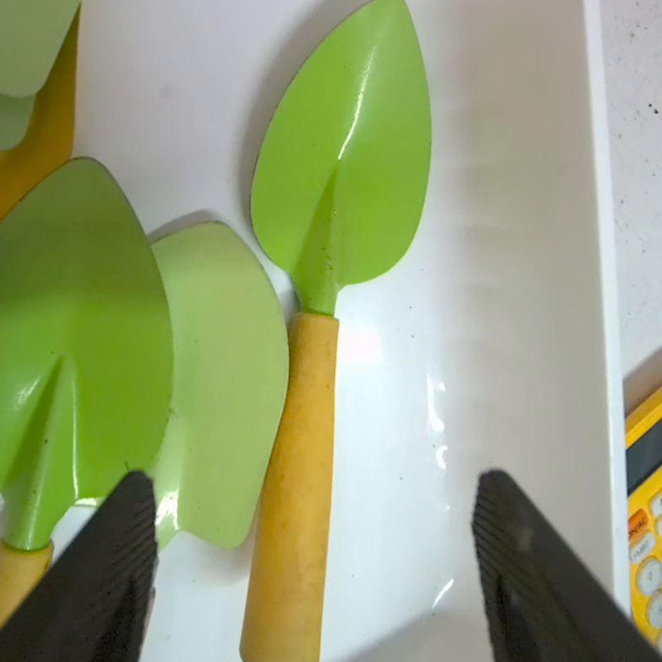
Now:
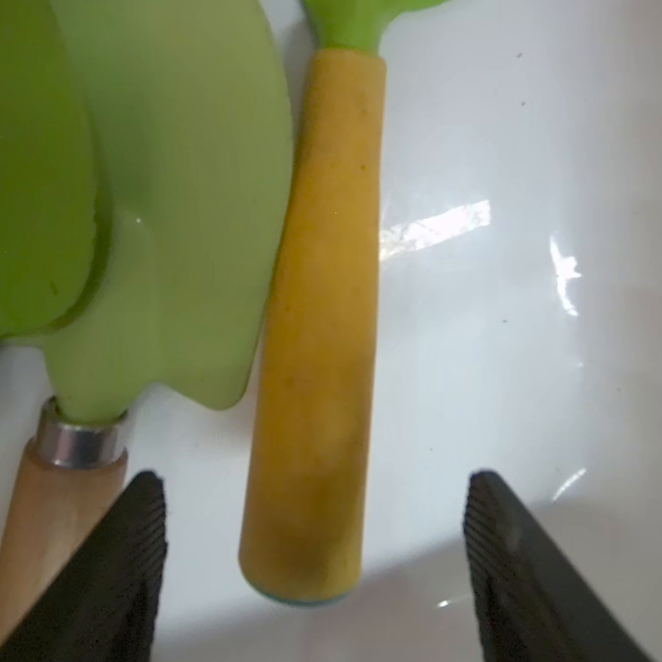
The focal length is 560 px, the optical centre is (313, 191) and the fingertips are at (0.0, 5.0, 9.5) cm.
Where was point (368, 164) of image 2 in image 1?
[330, 385]
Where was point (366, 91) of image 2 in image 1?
[330, 340]
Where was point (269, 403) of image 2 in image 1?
[265, 542]
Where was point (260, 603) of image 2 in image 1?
out of view
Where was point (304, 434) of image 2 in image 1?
[292, 560]
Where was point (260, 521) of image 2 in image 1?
[257, 623]
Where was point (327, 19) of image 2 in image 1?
[306, 294]
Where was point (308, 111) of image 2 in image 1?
[295, 351]
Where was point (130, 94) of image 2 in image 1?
[191, 341]
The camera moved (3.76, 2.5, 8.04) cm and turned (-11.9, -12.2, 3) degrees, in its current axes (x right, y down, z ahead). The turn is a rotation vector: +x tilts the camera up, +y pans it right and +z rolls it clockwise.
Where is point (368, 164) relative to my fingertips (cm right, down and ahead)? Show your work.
Match in image 1: (330, 385)
Lens distortion: small, but non-square pixels can throw off triangulation
Depth by eye ≈ 11.0 cm
Right of the camera = (x - centre x) * depth / focal length = (368 - 313) * 11.0 / 560 = 1.1 cm
Down from the camera = (y - centre y) * depth / focal length = (164 - 191) * 11.0 / 560 = -0.5 cm
From the fingertips = (right, down, depth) - fingertips = (1.1, -0.5, 11.0) - (0.0, 5.0, 9.5) = (1.1, -5.5, 1.5) cm
Between the fingers? no
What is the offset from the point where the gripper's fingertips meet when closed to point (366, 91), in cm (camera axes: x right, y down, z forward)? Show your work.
Match in image 1: (330, 340)
Lens distortion: small, but non-square pixels can throw off triangulation
Depth by eye ≈ 11.0 cm
Right of the camera ≈ 1.1 cm
Down from the camera ≈ -1.8 cm
From the fingertips = (right, down, depth) - fingertips = (1.1, -1.8, 11.0) - (0.0, 5.0, 9.5) = (1.1, -6.8, 1.5) cm
Between the fingers? no
